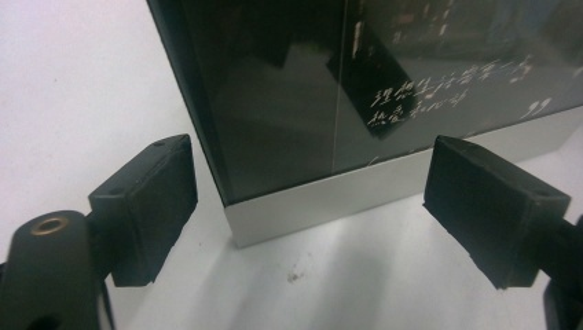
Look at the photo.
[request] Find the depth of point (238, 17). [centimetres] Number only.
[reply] 5.2
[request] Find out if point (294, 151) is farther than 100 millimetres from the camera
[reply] no
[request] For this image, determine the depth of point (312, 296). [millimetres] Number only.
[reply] 111
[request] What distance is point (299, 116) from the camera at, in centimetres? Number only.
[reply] 7.2
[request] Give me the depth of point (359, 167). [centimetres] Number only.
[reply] 9.6
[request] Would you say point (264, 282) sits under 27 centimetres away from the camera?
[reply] yes
